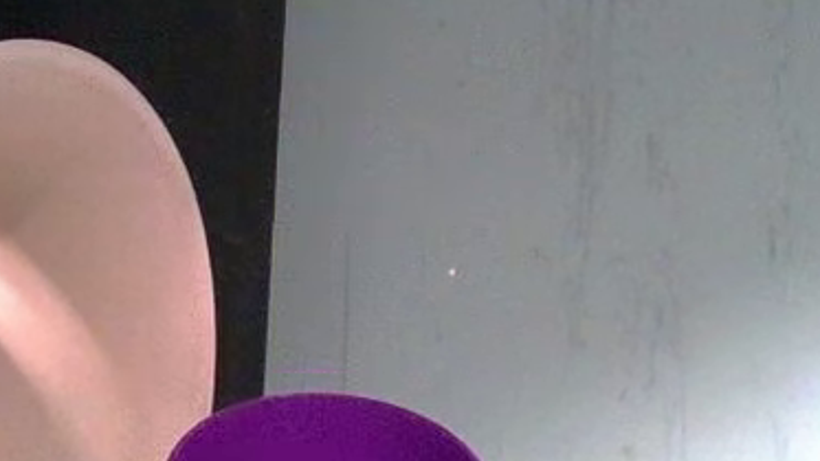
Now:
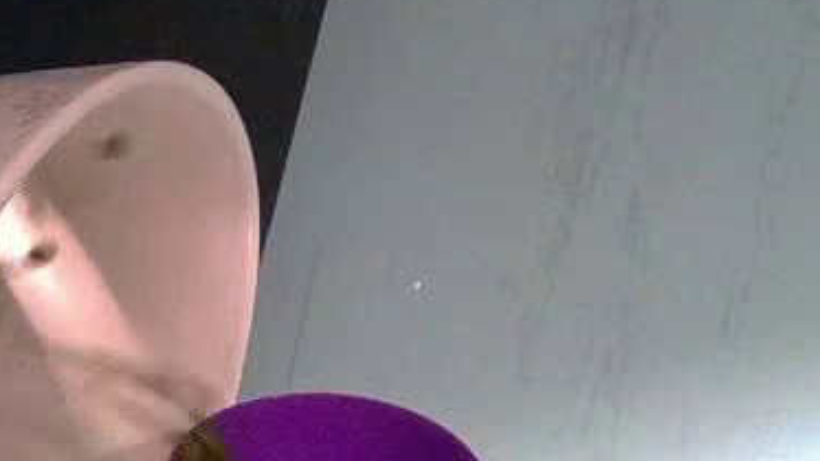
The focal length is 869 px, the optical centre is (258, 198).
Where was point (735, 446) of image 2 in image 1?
[810, 372]
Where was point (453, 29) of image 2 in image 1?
[436, 13]
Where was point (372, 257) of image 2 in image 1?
[401, 254]
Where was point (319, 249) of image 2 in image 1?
[348, 256]
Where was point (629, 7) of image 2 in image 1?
out of view
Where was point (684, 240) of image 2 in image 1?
[711, 172]
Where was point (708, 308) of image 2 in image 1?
[751, 236]
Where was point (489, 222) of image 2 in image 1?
[510, 196]
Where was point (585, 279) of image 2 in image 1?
[619, 233]
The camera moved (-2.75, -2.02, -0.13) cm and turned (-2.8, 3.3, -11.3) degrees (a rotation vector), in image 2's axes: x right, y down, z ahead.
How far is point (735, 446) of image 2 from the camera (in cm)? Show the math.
Same point in image 1: (810, 372)
Lens distortion: small
Corrected for the turn = (810, 372) rotated by (2.8, -3.3, 11.3) degrees = (699, 419)
Disparity in x = 699 - 735 = -36 px
Pixels from centre = 699 - 258 = 441 px
Depth = (focal length * move right - pixels from centre * move ahead) / disparity = (869 * (-2.75) - 441 * (-0.13)) / (-36) = (-2389.75 - (-57.33)) / (-36) = -2332.42 / (-36) = 64.8 cm
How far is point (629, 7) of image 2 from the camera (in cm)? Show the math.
Same point in image 1: out of view, so can't triangulate
Depth ~ 71.4 cm
